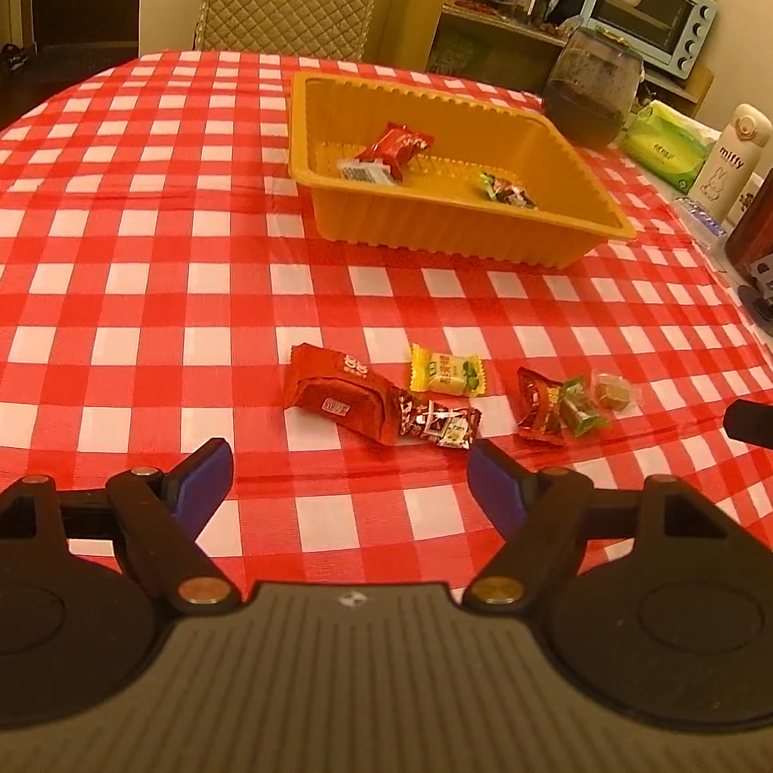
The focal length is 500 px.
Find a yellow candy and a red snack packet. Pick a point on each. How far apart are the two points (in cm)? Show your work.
Yellow candy: pixel (437, 371), depth ≈ 28.7 cm
Red snack packet: pixel (329, 383), depth ≈ 24.8 cm
Difference in the image plane ≈ 6.1 cm
Depth difference = 28.7 - 24.8 = 3.9 cm
Total distance = √(difference in the image plane² + depth difference²) = √(6.1² + 3.9²) = 7.2 cm
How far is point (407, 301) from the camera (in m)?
0.338
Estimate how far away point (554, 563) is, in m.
0.065
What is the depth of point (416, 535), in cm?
22.9
